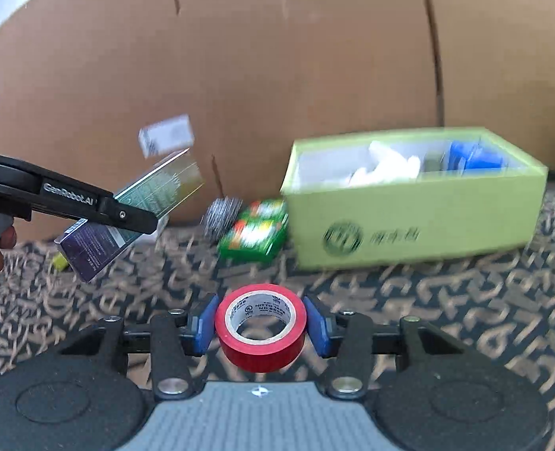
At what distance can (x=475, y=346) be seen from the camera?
0.168m

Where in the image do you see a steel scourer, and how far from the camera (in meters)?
[222,216], 0.350 meters

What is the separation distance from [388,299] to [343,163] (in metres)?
0.205

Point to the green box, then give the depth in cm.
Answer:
(413, 214), 24.4 cm

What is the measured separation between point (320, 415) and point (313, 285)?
0.220m

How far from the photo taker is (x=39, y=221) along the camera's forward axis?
0.439m

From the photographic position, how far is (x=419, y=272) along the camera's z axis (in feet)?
0.838

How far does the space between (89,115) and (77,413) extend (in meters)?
0.446

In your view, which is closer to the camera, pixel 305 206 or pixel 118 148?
pixel 305 206

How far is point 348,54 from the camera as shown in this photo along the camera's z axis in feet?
1.066

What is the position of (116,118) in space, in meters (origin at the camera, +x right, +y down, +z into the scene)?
(-0.230, -0.156, 0.358)

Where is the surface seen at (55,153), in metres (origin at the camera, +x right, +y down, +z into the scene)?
(-0.369, -0.122, 0.379)

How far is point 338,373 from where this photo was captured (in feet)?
0.200

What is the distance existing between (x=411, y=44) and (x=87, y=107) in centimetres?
47.0

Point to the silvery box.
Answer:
(161, 186)

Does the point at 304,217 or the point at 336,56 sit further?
the point at 336,56

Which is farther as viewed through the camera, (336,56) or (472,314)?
(336,56)

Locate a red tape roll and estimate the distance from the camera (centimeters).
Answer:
[261,329], 22.6 centimeters

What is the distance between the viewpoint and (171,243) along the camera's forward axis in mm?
376

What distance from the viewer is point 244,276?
11.56 inches

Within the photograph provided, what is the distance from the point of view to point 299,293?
0.260 m
